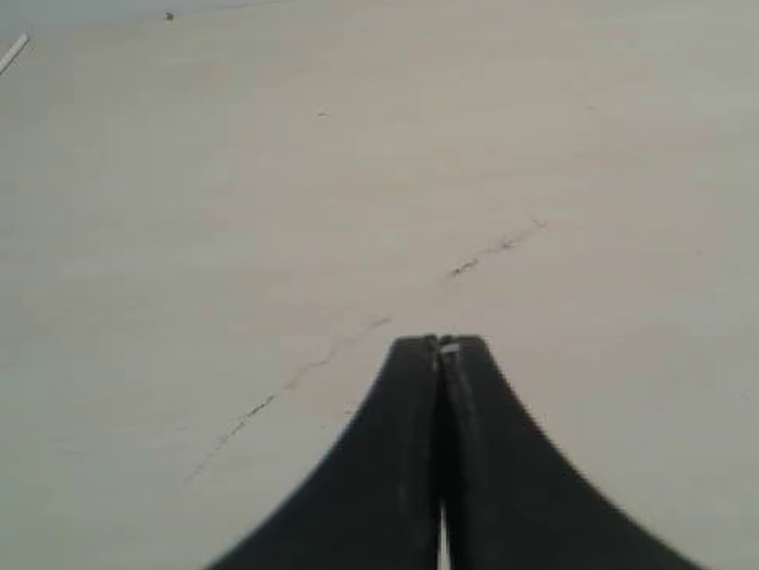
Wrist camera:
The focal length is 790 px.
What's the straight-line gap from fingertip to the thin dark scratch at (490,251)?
About 26.9cm
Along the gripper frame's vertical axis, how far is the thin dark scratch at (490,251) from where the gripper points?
Down 9.5cm
